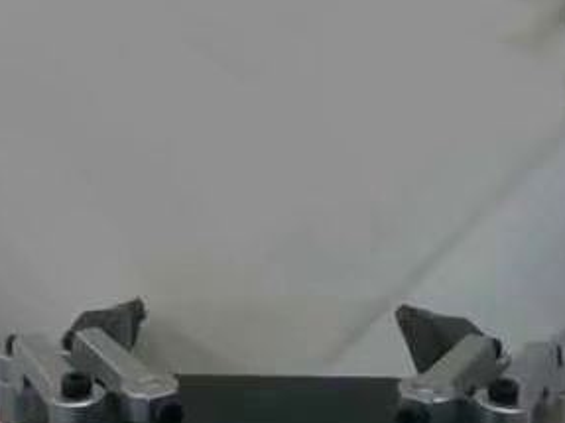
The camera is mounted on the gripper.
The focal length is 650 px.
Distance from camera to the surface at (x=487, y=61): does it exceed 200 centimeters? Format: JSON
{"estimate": false}
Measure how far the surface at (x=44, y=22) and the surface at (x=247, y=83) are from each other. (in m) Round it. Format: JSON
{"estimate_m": 0.24}
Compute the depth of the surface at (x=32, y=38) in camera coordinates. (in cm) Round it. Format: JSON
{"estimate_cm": 70}
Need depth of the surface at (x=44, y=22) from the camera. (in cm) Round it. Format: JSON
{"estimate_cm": 70}
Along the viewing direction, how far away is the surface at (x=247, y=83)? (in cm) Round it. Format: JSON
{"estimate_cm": 69}
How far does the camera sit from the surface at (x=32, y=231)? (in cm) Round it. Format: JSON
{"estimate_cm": 75}
